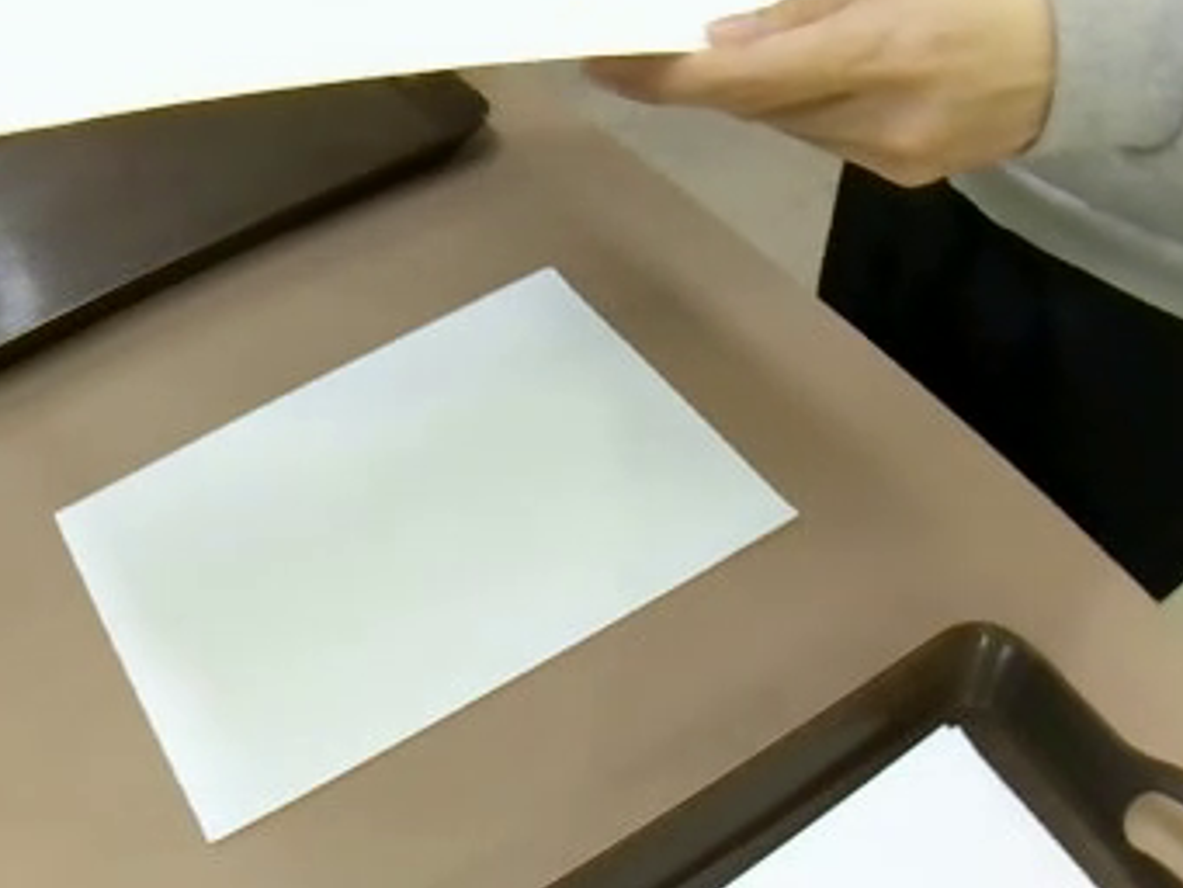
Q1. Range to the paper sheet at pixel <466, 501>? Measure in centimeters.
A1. 58.1 centimeters

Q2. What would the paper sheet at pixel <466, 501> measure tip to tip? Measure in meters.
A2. 0.293 meters

